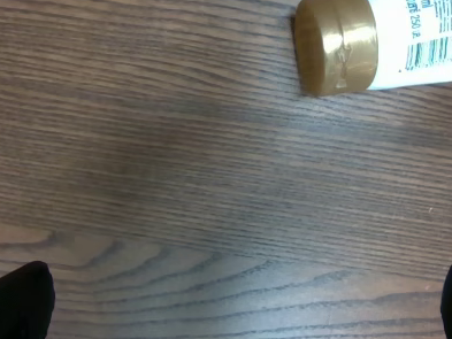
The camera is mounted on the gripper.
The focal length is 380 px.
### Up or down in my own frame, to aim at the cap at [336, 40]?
Up.

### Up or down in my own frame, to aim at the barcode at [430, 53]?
Up.

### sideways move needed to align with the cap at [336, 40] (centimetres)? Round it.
Right: 4 cm.

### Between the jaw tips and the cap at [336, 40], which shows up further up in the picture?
The cap at [336, 40].

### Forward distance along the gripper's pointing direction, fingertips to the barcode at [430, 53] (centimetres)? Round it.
10 cm.

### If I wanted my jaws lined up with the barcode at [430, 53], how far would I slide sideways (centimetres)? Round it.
Right: 9 cm.

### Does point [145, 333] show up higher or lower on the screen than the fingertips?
Lower.

